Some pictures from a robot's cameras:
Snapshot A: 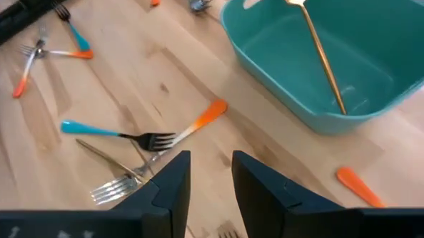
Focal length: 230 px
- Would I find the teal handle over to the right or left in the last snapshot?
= left
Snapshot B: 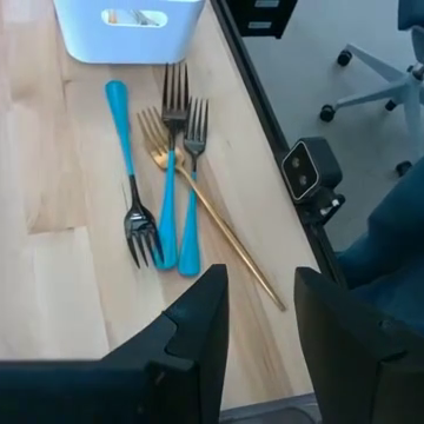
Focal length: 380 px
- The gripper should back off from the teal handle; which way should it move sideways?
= right
